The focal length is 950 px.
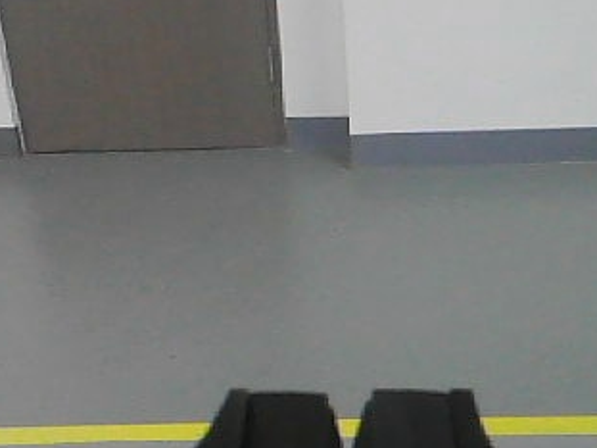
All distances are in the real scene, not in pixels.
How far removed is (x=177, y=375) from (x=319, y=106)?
144.8 cm

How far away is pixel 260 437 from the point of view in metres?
0.118

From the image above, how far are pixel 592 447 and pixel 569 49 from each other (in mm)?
1510

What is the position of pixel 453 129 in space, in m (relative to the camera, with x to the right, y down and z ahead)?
(0.473, -0.288, 2.857)

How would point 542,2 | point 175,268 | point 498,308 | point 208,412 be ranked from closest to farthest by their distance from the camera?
point 208,412
point 498,308
point 175,268
point 542,2

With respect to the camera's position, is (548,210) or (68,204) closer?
(548,210)

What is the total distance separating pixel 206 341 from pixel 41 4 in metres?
1.587

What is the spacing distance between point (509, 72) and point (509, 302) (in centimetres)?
98.5

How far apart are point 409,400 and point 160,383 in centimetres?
174.7

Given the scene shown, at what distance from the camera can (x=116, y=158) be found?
10.391ft

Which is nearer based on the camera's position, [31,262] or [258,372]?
[258,372]

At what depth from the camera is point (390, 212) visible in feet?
8.381

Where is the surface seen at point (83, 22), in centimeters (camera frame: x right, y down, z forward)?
(-69.2, -65.1, 309.3)

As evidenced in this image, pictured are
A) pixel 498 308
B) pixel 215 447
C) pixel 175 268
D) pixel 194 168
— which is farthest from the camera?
pixel 194 168

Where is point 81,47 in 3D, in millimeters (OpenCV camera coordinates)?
(-705, -576, 3124)

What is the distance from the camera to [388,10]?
9.014 feet

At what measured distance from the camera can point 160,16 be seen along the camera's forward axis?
3.059 meters

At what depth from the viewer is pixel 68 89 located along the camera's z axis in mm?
3183

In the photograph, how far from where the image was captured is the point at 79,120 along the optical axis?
3.221 meters

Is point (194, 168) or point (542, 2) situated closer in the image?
point (542, 2)

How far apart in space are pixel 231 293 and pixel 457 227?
64.2 centimetres

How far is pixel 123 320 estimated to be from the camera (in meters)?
2.102

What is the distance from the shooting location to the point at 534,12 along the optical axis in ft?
8.875
